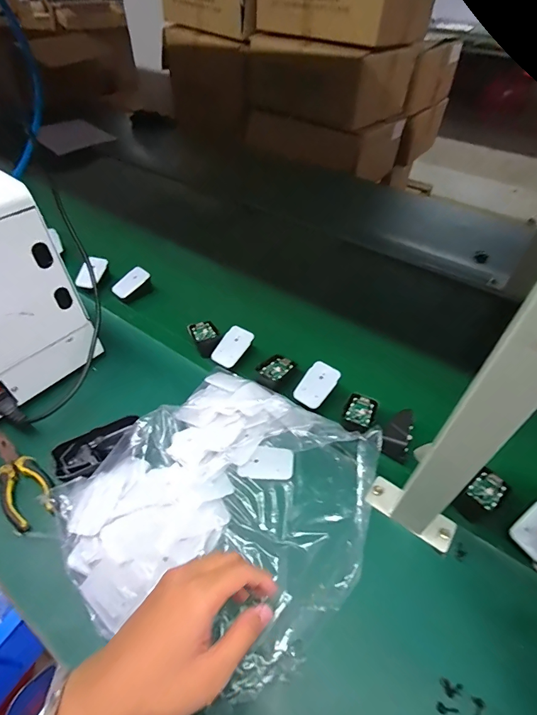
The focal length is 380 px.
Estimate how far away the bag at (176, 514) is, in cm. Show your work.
Endpoints: (378, 429), (234, 703)
Real span ≈ 35.7 cm
Apparent span = sqrt((378 - 234)^2 + (703 - 429)^2) = 310 px
Depth = focal length * real span / apparent span = 380 * 35.7 / 310 = 43.8 cm
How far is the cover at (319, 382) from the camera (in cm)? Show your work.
Endpoints: (330, 365), (302, 405)
Real span ≈ 7.0 cm
Apparent span = sqrt((330 - 302)^2 + (405 - 365)^2) = 49 px
Depth = focal length * real span / apparent span = 380 * 7.0 / 49 = 54.3 cm
